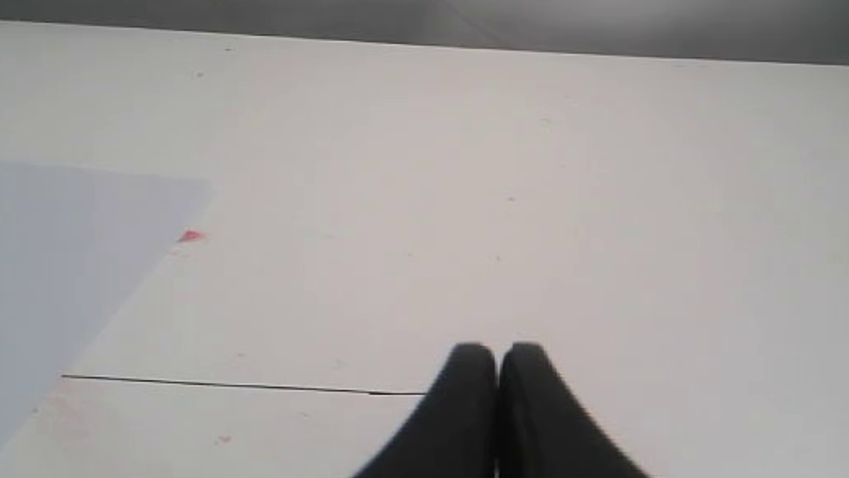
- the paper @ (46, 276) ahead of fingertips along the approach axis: 10.8 in
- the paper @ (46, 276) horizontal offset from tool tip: Left 8.6 in
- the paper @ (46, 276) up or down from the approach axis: Down
